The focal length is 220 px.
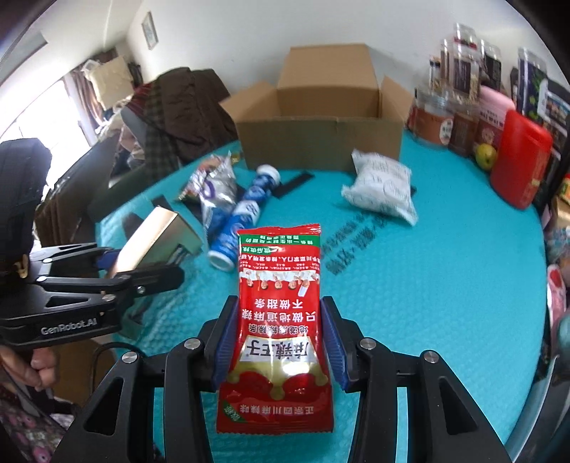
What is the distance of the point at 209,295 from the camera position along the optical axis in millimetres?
201

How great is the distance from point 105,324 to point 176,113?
0.85 meters

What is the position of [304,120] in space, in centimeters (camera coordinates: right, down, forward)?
(3.0, -15.3, 24.4)

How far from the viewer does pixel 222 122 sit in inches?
32.56

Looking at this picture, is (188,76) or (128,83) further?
(128,83)

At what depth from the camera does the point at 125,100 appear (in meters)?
1.47

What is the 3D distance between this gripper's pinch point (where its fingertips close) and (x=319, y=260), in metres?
0.03

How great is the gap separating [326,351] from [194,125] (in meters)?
0.89

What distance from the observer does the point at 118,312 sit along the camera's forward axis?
0.08 metres

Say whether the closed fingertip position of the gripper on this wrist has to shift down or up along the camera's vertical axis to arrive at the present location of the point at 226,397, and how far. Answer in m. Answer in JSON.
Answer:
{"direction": "down", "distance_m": 0.039}

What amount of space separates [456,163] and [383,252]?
0.956 ft

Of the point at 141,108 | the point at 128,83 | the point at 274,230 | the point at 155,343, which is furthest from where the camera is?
the point at 128,83

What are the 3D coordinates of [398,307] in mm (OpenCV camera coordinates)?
(101, 56, 163)

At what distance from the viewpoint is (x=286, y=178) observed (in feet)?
1.01

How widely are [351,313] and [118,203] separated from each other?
106.0cm

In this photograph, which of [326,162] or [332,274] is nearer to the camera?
[332,274]

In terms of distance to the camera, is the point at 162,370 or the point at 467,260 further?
the point at 467,260

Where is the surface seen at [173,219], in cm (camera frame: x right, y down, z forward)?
(-7.4, -1.6, 13.8)

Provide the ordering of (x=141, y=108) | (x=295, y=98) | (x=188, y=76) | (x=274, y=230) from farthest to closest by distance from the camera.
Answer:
(x=188, y=76) → (x=141, y=108) → (x=295, y=98) → (x=274, y=230)

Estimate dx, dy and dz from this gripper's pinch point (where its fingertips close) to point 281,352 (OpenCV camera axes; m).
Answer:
(-0.001, 0.019, -0.029)

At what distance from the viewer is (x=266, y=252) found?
135 millimetres

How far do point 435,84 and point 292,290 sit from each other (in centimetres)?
58.0

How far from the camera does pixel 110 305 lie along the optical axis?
0.08m

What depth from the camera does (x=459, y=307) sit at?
0.15m

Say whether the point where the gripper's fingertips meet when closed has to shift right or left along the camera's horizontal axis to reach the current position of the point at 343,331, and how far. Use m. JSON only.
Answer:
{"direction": "right", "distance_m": 0.026}

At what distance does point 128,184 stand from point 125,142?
803 millimetres

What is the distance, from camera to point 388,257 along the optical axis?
7.77 inches
